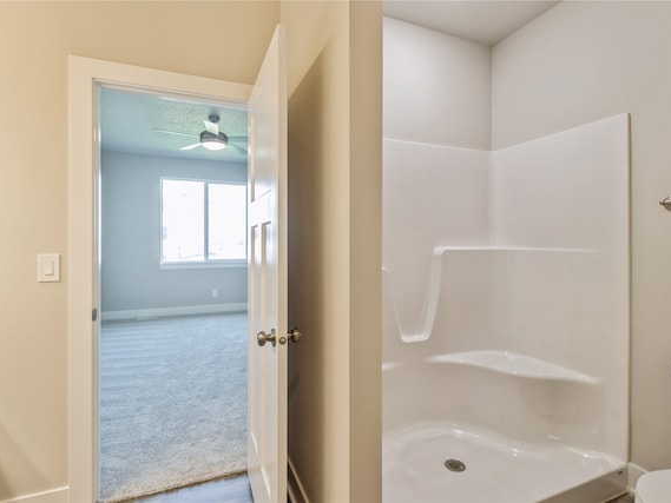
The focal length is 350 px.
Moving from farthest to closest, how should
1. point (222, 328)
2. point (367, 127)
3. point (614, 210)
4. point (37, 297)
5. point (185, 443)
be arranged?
point (222, 328)
point (185, 443)
point (614, 210)
point (37, 297)
point (367, 127)

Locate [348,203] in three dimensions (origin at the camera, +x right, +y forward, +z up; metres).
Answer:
(0.04, 1.06, 0.15)

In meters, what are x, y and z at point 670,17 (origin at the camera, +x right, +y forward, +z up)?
(1.53, 1.57, 1.07)

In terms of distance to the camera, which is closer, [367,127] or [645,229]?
[367,127]

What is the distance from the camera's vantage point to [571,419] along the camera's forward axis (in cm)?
187

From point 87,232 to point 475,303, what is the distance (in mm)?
2253

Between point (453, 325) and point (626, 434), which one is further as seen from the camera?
point (453, 325)

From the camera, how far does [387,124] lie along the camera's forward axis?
2153 mm

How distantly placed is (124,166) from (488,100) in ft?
16.8

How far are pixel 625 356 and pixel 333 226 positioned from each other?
66.2 inches

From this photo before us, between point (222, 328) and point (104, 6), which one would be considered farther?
point (222, 328)

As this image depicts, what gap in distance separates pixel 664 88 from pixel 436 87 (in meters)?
1.14

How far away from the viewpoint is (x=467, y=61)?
2.39 meters

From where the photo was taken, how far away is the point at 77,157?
153cm

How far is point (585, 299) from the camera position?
1.91 meters

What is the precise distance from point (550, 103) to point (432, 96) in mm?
709

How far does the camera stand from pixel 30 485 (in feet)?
5.02

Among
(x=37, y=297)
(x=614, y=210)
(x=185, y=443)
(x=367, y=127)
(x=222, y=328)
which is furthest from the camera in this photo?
(x=222, y=328)

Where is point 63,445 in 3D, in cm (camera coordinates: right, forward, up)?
(-122, 156, -88)

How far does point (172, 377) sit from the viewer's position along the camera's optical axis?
3.20 meters

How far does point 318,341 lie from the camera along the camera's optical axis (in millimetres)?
1356

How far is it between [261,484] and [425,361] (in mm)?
1169

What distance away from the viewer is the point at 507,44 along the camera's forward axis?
2.35 meters
